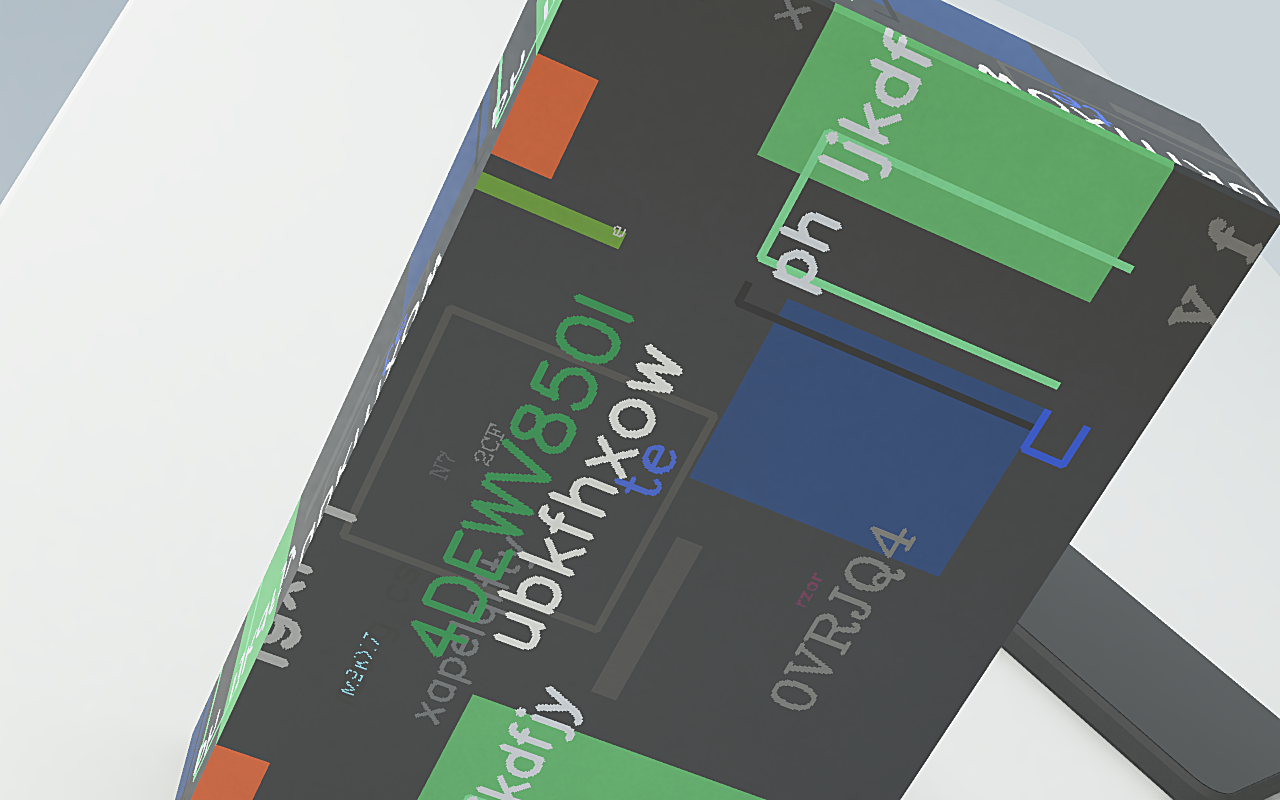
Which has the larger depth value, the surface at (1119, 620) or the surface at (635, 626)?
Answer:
the surface at (1119, 620)
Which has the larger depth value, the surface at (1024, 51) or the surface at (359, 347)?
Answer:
the surface at (359, 347)
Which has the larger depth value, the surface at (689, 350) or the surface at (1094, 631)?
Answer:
the surface at (1094, 631)
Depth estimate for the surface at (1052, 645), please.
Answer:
around 506 mm
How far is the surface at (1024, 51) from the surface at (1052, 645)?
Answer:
around 259 mm
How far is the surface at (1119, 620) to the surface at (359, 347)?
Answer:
around 220 mm
